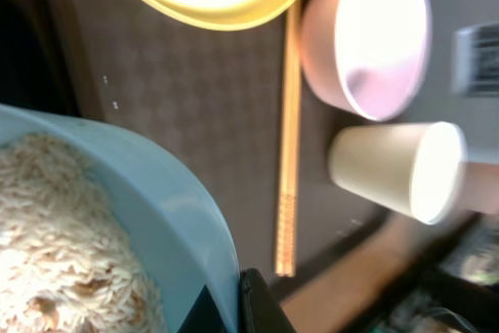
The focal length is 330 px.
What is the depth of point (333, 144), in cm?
30.5
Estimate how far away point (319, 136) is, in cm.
29.5
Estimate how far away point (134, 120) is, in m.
0.20
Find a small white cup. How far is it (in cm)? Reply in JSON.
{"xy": [396, 162], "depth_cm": 24.6}
